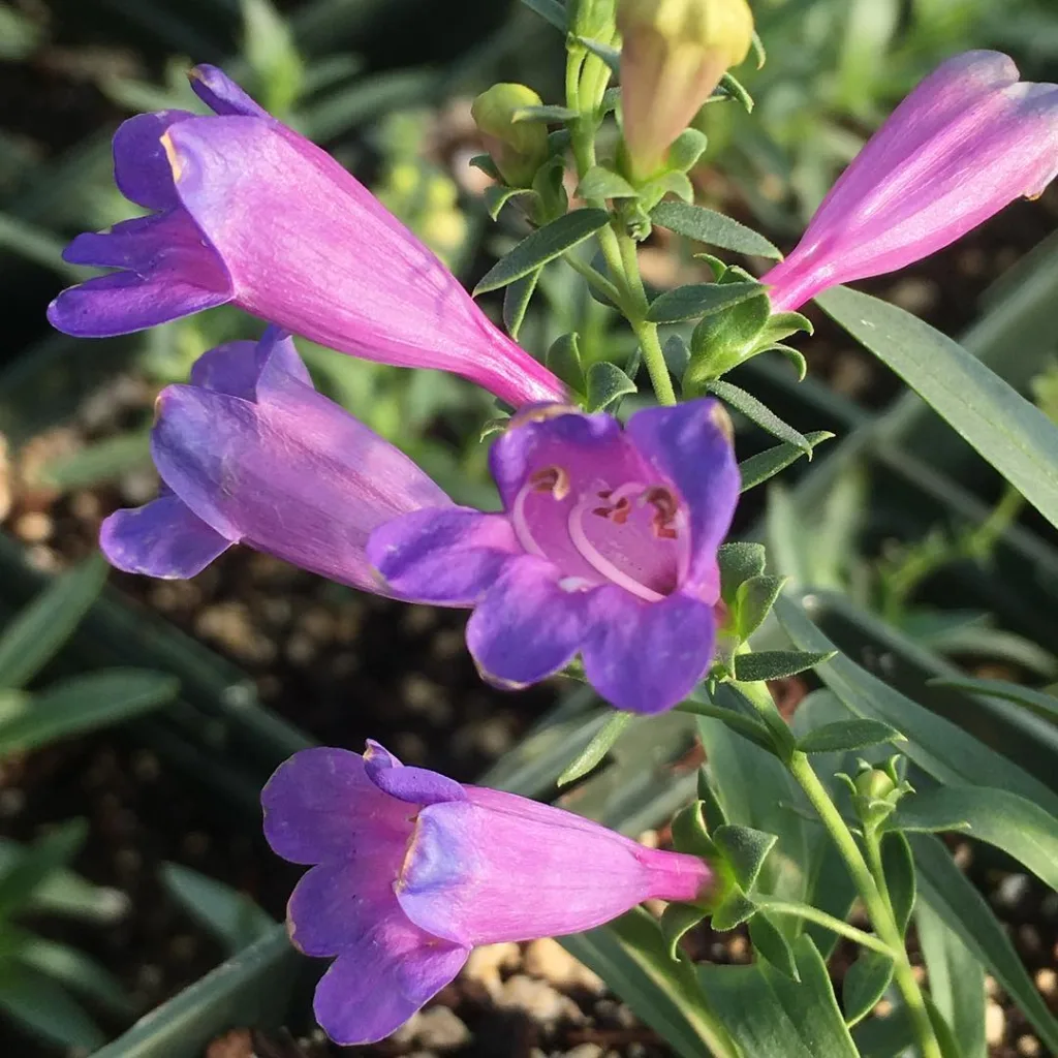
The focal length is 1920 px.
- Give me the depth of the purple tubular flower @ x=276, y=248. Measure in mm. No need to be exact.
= 106
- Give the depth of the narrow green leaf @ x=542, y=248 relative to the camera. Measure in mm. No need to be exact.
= 109
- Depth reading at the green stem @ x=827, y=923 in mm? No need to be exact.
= 122
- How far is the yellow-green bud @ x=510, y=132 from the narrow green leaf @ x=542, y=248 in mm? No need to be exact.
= 8
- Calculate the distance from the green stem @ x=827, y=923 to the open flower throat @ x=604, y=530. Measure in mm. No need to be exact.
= 32
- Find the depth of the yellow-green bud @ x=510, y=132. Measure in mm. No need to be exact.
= 111
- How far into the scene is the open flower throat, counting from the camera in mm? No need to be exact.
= 109
